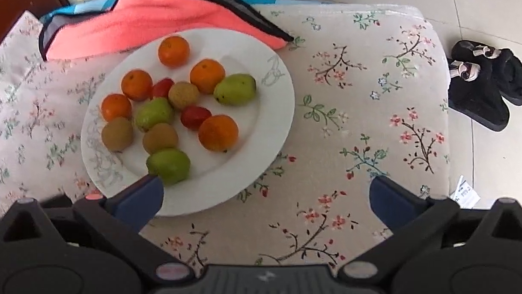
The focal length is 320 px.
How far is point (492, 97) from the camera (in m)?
0.577
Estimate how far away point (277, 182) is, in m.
0.247
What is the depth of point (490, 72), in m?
0.583
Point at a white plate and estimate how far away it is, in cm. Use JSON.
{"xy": [219, 177], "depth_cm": 24.0}
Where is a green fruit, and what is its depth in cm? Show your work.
Position in the image: (171, 163)
Edge pixels: (162, 149), (175, 183)
Size in the image = sqrt((175 - 162)^2 + (183 - 149)^2) = 36 px
Actual size ≈ 2.8 cm
Depth = focal length * actual size / size in the image = 320 * 2.8 / 36 = 24.9 cm
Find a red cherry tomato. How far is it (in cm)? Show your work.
Position in the image: (192, 117)
Edge pixels: (184, 126), (202, 107)
Size in the image = sqrt((202 - 184)^2 + (126 - 107)^2) = 26 px
Actual size ≈ 2.2 cm
Depth = focal length * actual size / size in the image = 320 * 2.2 / 26 = 27.1 cm
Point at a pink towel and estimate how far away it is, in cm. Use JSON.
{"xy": [142, 16], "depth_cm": 35.5}
